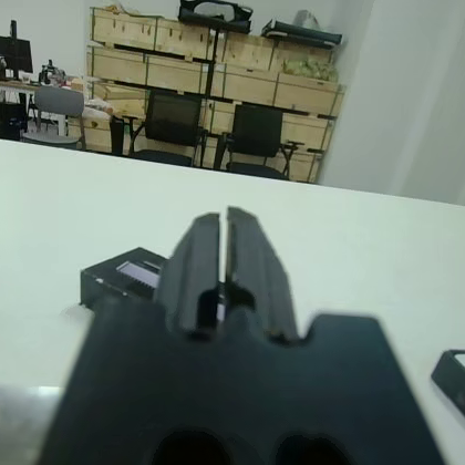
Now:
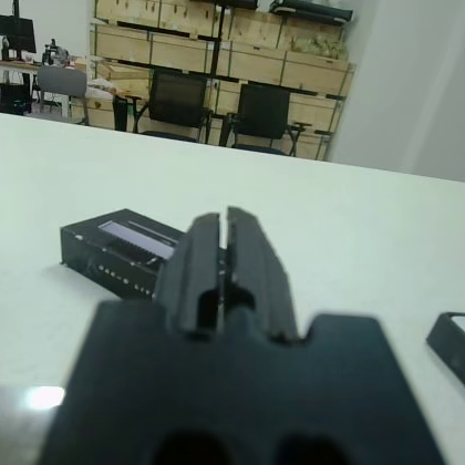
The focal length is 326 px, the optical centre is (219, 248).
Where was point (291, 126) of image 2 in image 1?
[284, 145]
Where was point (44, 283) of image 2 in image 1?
[65, 326]
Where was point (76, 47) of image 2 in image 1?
[73, 67]
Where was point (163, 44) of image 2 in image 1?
[159, 66]
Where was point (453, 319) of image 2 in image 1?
[456, 357]
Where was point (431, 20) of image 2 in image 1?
[417, 44]
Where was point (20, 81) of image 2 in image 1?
[16, 100]
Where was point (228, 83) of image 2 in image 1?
[223, 104]
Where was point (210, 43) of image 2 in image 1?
[205, 65]
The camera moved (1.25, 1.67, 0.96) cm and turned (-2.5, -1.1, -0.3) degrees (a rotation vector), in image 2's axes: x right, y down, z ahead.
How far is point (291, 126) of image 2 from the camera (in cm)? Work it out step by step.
In image 1: (284, 145)
Lens distortion: small
With the camera's turn undone = (284, 145) rotated by (2.5, 1.1, 0.3) degrees = (292, 129)
Disparity in y = 129 - 126 = 3 px, too small to triangulate
Depth ≈ 246.3 cm
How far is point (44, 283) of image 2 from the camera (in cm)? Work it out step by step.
In image 1: (65, 326)
Lens distortion: small
With the camera's turn undone = (65, 326) rotated by (2.5, 1.1, 0.3) degrees = (74, 310)
Disparity in x = 74 - 44 = 30 px
Pixels from centre = 74 - 219 = -145 px
Depth = (focal length · move right - pixels from centre · move ahead) / disparity = (326 · 1.25 - (-145) · 0.96) / 30 = (407.5 - (-139.2)) / 30 = 546.7 / 30 = 18.2 cm
